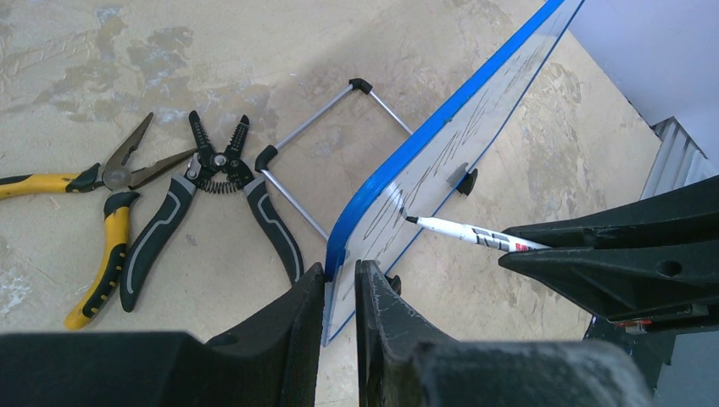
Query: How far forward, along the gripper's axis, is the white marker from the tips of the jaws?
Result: Depth-wise, along the approach, the white marker lies in front of the fingers by 4.2 centimetres.
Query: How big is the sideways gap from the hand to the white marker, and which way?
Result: Laterally, the white marker lies away from the gripper tips by 6.6 centimetres right.
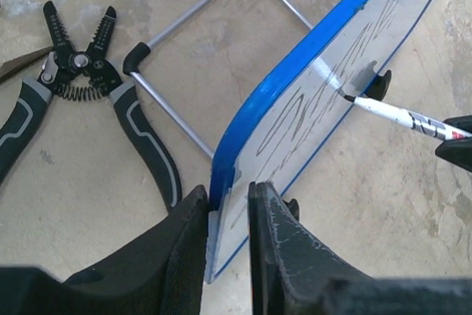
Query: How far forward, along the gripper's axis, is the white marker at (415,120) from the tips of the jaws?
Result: Depth-wise, along the approach, the white marker at (415,120) lies in front of the fingers by 8.6 centimetres.
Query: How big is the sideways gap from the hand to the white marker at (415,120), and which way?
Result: Laterally, the white marker at (415,120) lies away from the gripper tips by 10.0 centimetres right.
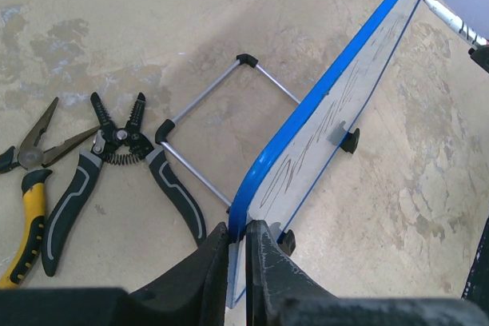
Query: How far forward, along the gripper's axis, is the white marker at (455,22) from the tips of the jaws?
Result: Depth-wise, along the approach, the white marker at (455,22) lies in front of the fingers by 20.0 centimetres.
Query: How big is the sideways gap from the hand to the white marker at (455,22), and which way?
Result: Laterally, the white marker at (455,22) lies away from the gripper tips by 17.0 centimetres right.
